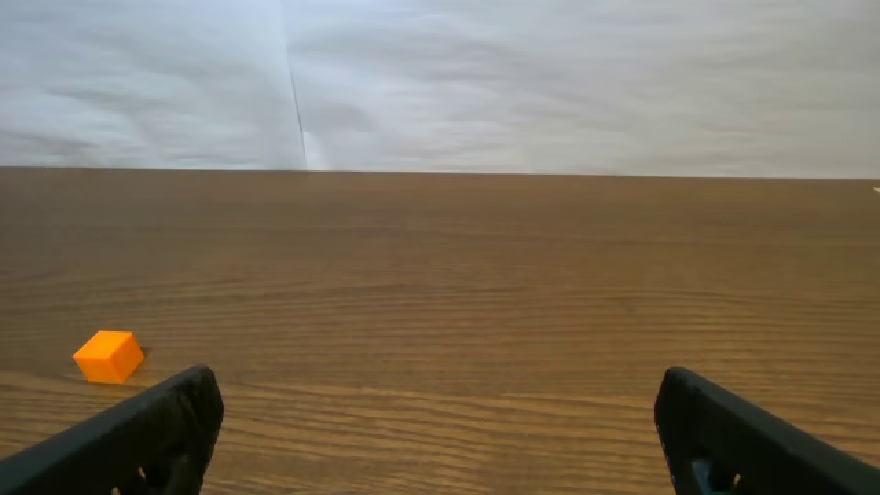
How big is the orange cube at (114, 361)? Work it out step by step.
Actual span ≈ 3.8 cm
Opposite edges: (92, 337), (127, 376)
Span in the image = √((127 - 92)² + (376 - 337)²) = 52 px
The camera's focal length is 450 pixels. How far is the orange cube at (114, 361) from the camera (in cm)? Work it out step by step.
Distance = focal length · actual span / span in the image = 450 · 3.8 / 52 = 32.9 cm
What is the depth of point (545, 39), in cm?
53.4
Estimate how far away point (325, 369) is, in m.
0.334
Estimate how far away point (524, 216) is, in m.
0.530
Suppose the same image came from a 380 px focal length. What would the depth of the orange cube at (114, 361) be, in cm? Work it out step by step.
Distance = focal length · actual span / span in the image = 380 · 3.8 / 52 = 27.8 cm
